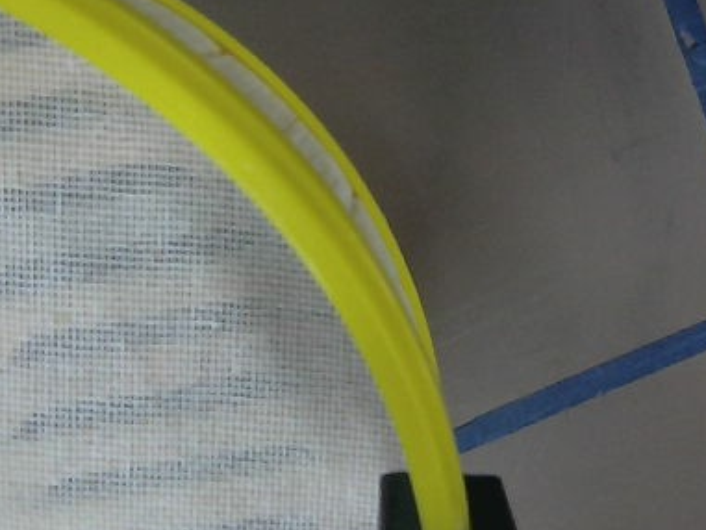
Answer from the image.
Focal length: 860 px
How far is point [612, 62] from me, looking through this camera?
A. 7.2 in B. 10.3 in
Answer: B
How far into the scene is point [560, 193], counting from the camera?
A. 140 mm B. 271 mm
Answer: B
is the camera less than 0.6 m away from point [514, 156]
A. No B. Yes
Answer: B
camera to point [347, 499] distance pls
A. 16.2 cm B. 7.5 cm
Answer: A
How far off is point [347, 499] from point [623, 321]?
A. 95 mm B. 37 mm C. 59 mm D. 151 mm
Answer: D
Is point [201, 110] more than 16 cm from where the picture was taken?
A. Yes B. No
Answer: B
